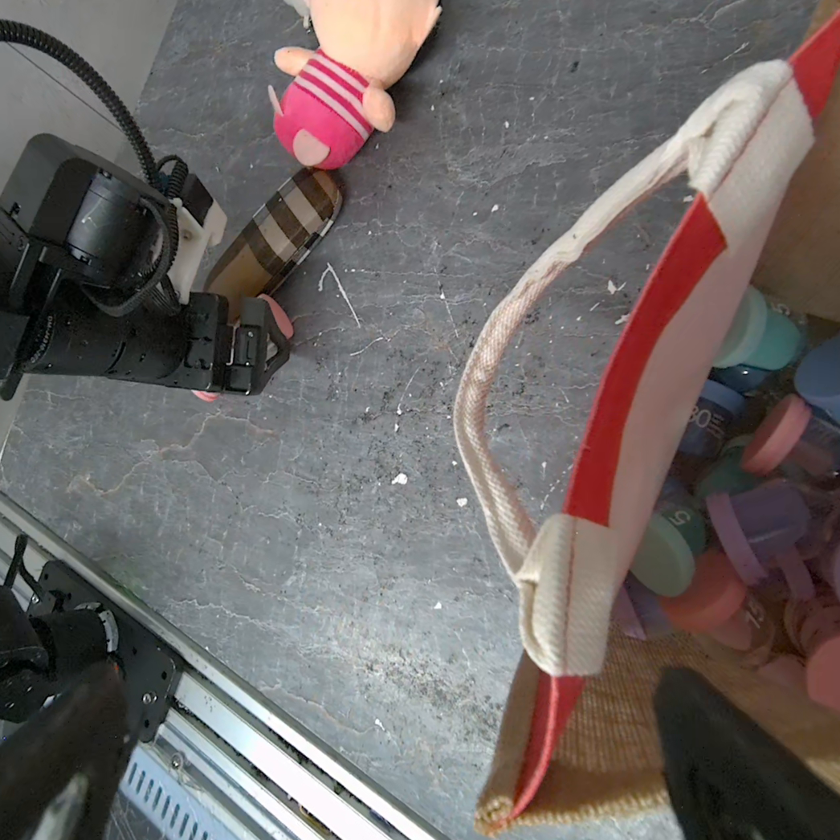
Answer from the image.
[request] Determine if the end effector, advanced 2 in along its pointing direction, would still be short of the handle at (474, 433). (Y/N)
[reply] Y
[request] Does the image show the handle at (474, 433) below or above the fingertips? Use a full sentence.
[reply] The handle at (474, 433) appears above the fingertips in the image.
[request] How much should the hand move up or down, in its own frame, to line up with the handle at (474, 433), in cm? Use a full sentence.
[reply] In the tool frame, the vertical correction needed to align with the handle at (474, 433) is 3.3 cm down.
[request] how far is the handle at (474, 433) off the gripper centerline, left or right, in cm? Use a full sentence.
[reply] Taken left-right from the claw, the handle at (474, 433) is located 2.9 cm right.
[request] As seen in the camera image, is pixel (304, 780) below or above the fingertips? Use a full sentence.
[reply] In the camera image, pixel (304, 780) is below the fingertips.
